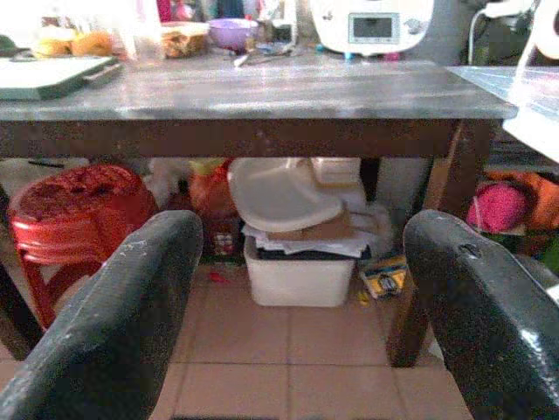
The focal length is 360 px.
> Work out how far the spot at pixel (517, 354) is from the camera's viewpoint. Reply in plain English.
The spot at pixel (517, 354) has a depth from the camera of 5.7 cm.
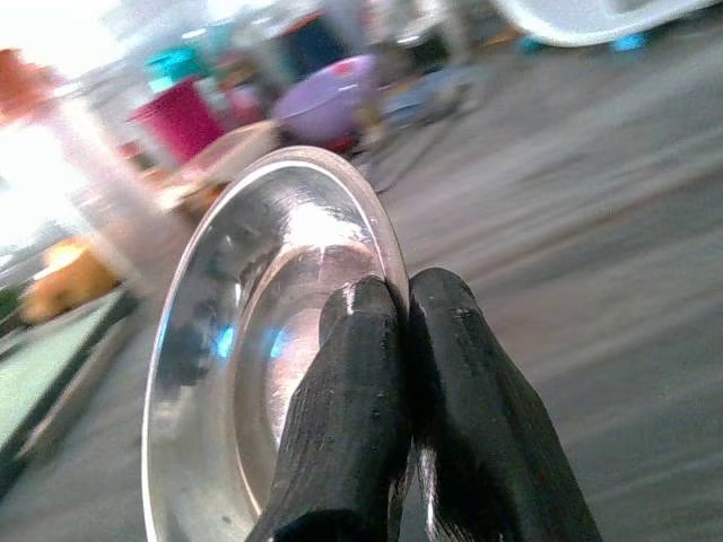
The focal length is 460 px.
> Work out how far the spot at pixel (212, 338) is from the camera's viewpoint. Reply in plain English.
The spot at pixel (212, 338) has a depth from the camera of 18.8 cm.
